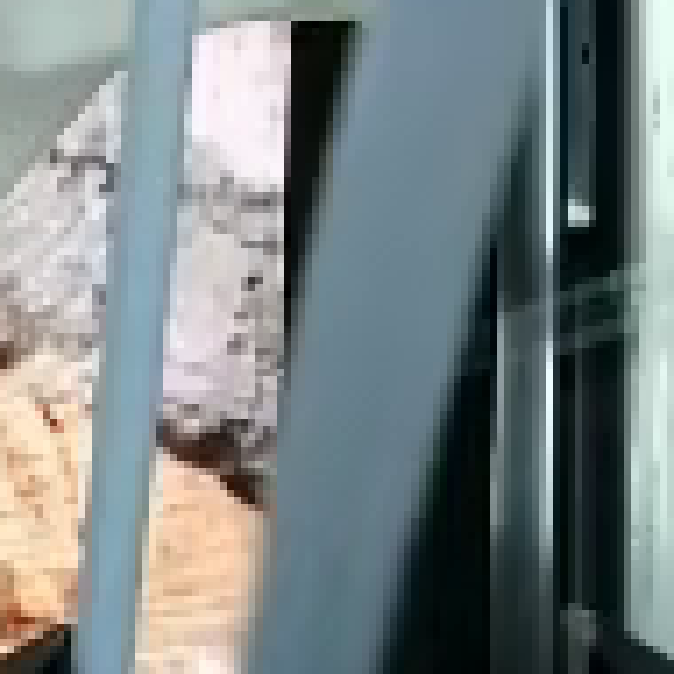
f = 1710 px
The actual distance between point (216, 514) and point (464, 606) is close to 5.1 centimeters.
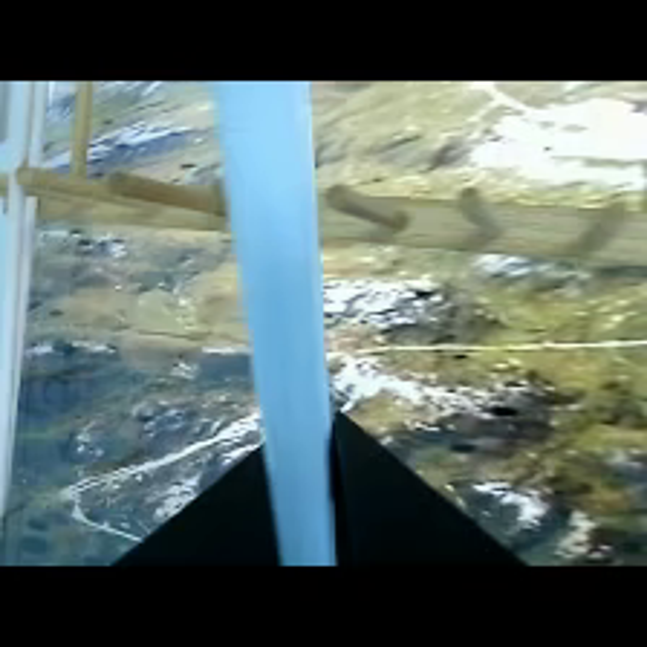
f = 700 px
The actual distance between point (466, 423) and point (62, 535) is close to 22.9 centimeters.
